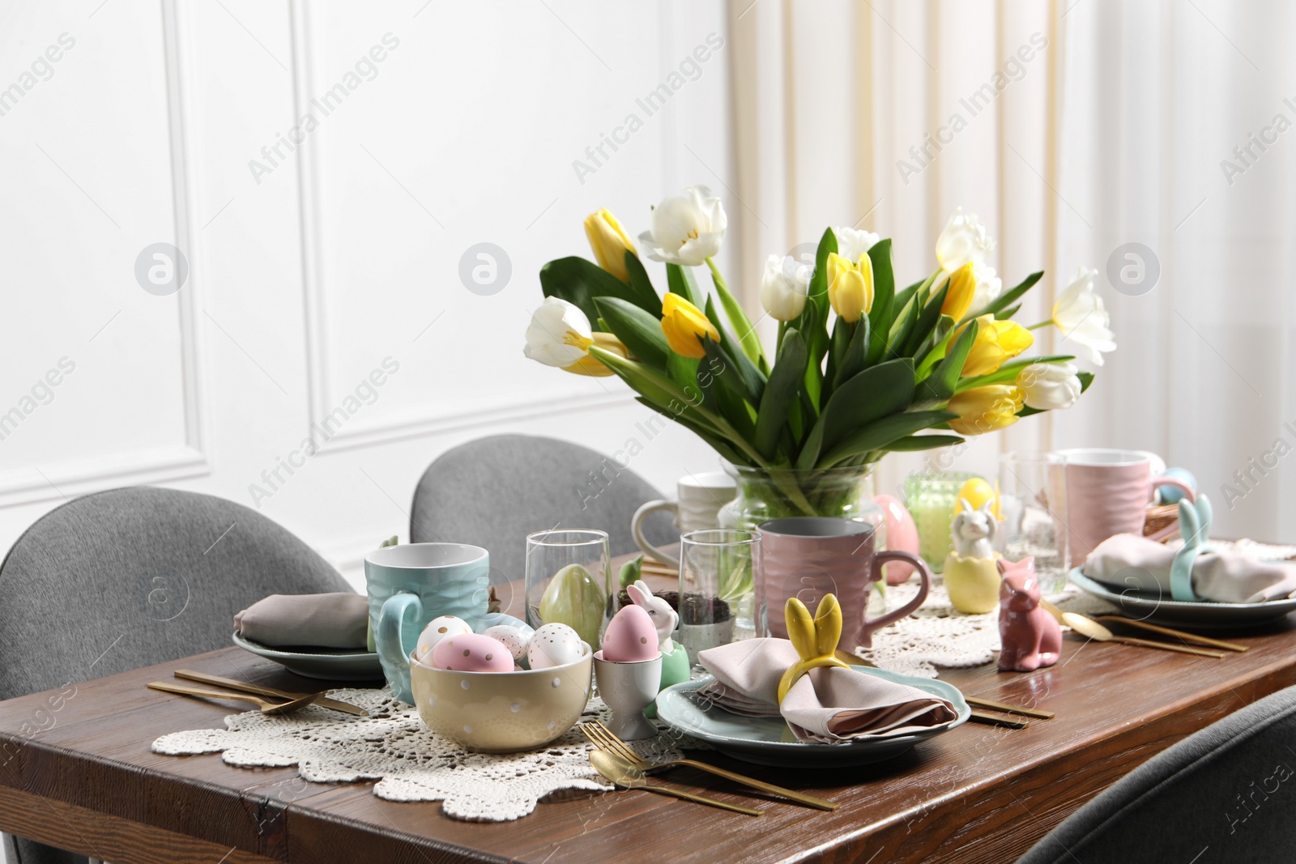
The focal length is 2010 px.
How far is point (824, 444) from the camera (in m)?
1.626
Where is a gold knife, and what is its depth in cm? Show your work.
Location: (269, 692)
Edges: (175, 671), (367, 712)
Apparent span = √((367 - 175)² + (712 - 671)²) = 196 px
True span ≈ 14.5 cm
Depth = focal length × true span / apparent span = 2010 × 14.5 / 196 = 148.7 cm
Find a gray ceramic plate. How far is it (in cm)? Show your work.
Location: (779, 736)
Edges: (658, 715), (961, 723)
Apparent span = √((961 - 658)² + (723 - 715)²) = 303 px
True span ≈ 20.1 cm
Depth = focal length × true span / apparent span = 2010 × 20.1 / 303 = 133.3 cm
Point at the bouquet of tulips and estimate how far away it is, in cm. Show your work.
Location: (820, 347)
Edges: (535, 317), (1101, 363)
Apparent span = √((1101 - 535)² + (363 - 317)²) = 568 px
True span ≈ 45.7 cm
Depth = focal length × true span / apparent span = 2010 × 45.7 / 568 = 161.7 cm
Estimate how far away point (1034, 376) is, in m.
1.648
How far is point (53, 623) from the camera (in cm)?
166.9
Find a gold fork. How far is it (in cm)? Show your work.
Location: (647, 766)
Edges: (580, 727), (836, 807)
Apparent span = √((836 - 580)² + (807 - 727)²) = 268 px
True span ≈ 17.9 cm
Depth = focal length × true span / apparent span = 2010 × 17.9 / 268 = 134.2 cm
